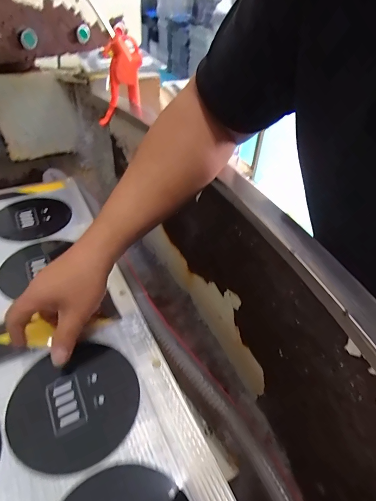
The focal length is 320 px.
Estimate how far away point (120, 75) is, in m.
0.527
